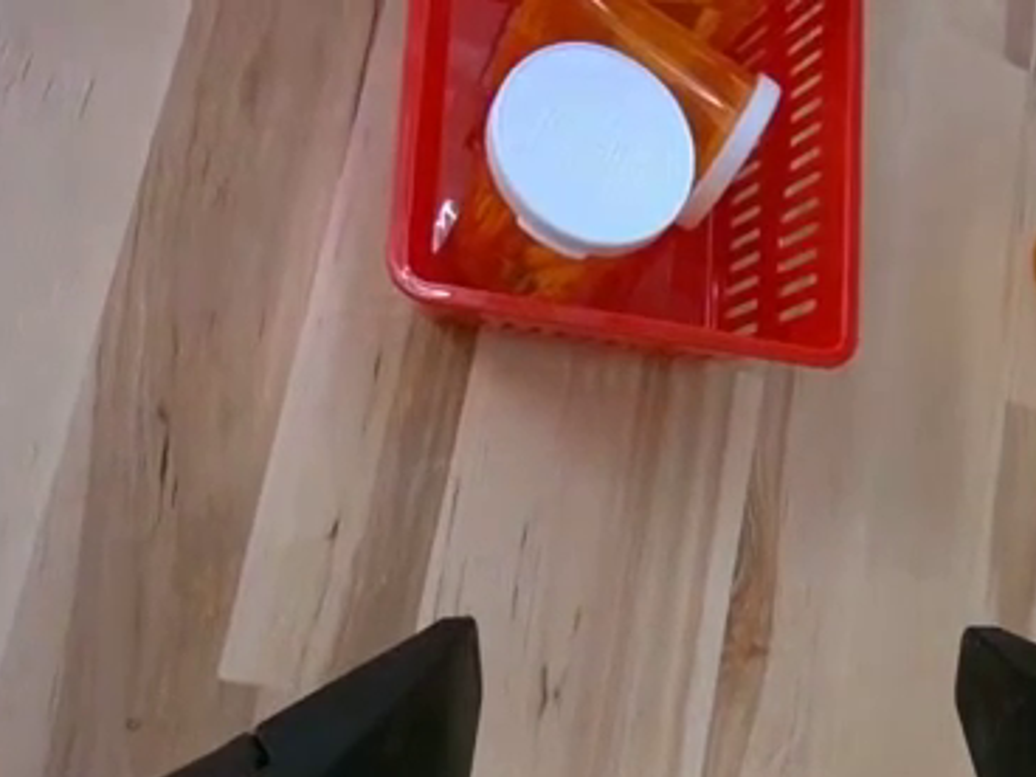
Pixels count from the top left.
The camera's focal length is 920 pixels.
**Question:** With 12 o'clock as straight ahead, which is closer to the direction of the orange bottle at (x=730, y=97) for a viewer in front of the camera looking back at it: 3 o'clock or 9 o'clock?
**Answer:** 9 o'clock

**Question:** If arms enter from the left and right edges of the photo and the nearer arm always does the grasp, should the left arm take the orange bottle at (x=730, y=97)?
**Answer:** no

